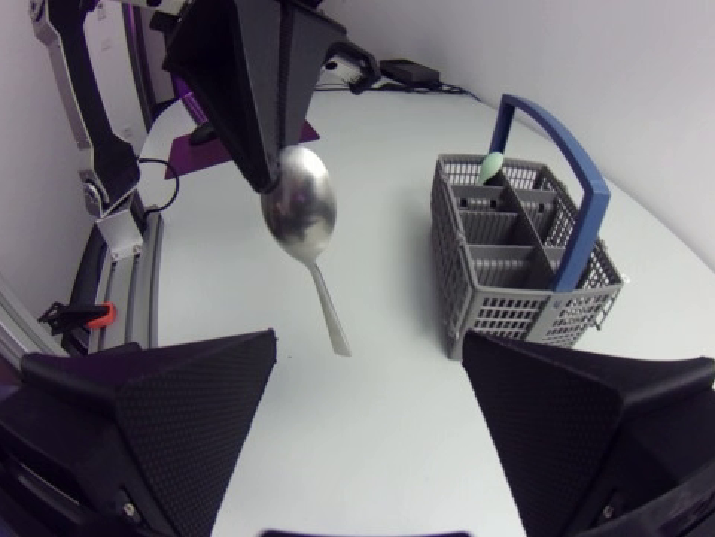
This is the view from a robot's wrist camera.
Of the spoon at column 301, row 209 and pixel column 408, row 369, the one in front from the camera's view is the spoon at column 301, row 209.
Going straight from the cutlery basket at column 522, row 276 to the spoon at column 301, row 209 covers 24.8cm.
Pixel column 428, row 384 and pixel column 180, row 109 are 116.7cm apart.
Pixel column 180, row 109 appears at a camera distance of 97.8cm.
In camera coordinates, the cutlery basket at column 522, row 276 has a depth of 29.1cm.
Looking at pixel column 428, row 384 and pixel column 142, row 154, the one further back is pixel column 142, row 154.
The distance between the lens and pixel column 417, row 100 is 89.0cm.
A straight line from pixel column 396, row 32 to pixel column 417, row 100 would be 60.3cm long.
